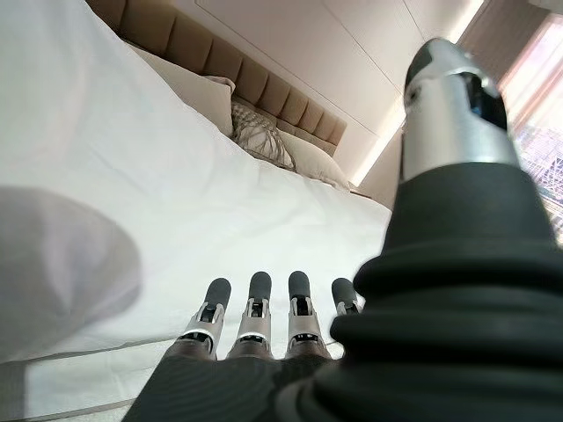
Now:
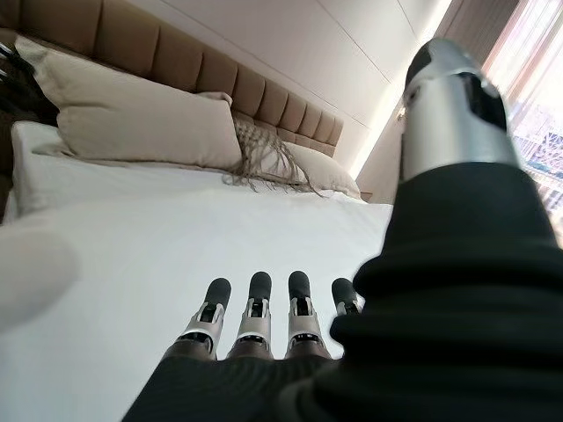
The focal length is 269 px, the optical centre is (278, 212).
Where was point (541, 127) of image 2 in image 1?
[550, 153]
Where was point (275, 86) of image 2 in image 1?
[278, 79]
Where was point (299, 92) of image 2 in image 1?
[302, 89]
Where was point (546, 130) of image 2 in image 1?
[555, 156]
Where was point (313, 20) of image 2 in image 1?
[323, 25]
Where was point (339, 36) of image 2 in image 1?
[349, 42]
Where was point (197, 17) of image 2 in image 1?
[213, 11]
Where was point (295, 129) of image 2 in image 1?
[295, 122]
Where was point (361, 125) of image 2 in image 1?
[369, 130]
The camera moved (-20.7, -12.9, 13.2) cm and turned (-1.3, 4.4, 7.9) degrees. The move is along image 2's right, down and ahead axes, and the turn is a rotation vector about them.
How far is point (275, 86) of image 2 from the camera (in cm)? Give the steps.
Same point in image 1: (278, 79)
Lens distortion: small
Without the rotation = (278, 79) rotated by (1.3, -4.4, -7.9) degrees = (238, 73)
Shift in x = 238 - 275 = -37 px
Pixels from centre = 238 - 278 = -40 px
Depth = (focal length * move right - pixels from centre * move ahead) / shift = (269 * (-20.7) - (-40) * 13.2) / (-37) = (-5568.3 - (-528)) / (-37) = -5040.3 / (-37) = 136.2 cm
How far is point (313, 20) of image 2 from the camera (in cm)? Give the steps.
Same point in image 1: (323, 25)
Lens distortion: small
Without the rotation = (323, 25) rotated by (1.3, -4.4, -7.9) degrees = (276, 14)
Shift in x = 276 - 313 = -37 px
Pixels from centre = 276 - 278 = -2 px
Depth = (focal length * move right - pixels from centre * move ahead) / shift = (269 * (-20.7) - (-2) * 13.2) / (-37) = (-5568.3 - (-26.4)) / (-37) = -5541.9 / (-37) = 149.8 cm
